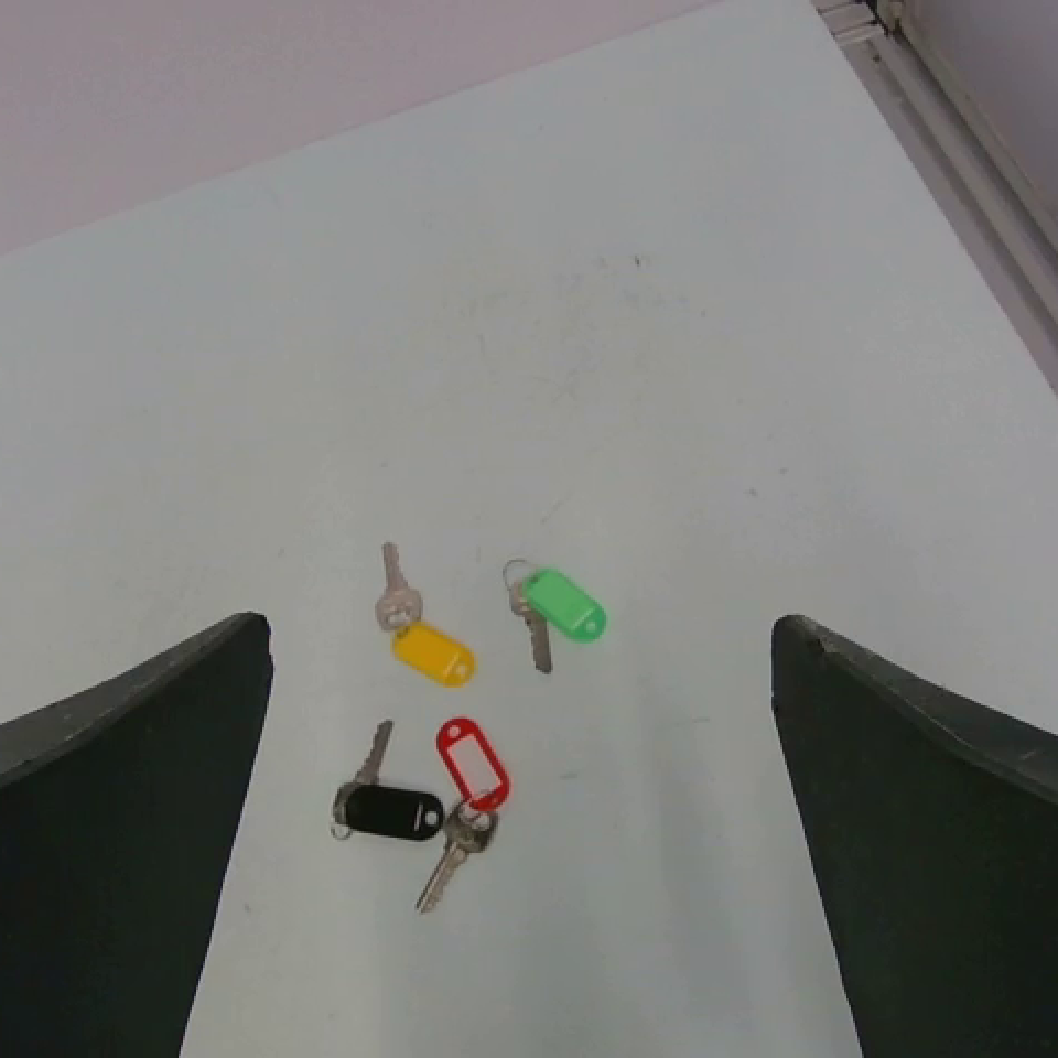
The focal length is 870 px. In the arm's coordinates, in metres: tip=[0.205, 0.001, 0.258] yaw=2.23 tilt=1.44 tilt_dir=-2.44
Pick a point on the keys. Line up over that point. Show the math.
Keys: at (433, 653)
Going straight down, the gripper lands at: (687, 877)
Error right in the image ≈ -0.114 m
Error up in the image ≈ 0.110 m
Image right, in the arm's axes = (cos(yaw), sin(yaw)) = (cos(2.23), sin(2.23)) = (-0.612, 0.790)
Image up, in the arm's axes = (-sin(yaw), cos(yaw)) = (-0.790, -0.612)
Move = error right × image right + error up × image up = -0.114 × (-0.612, 0.790) + 0.110 × (-0.790, -0.612) = (-0.017, -0.157) m
Goal = tip + move = (0.205, 0.001) + (-0.017, -0.157) = (0.188, -0.156) m
Length of the move = √((-0.017)² + (-0.157)²) = 0.158 m
Lined up before moving (within 0.02 m)? 0.158 ≥ 0.02, so no
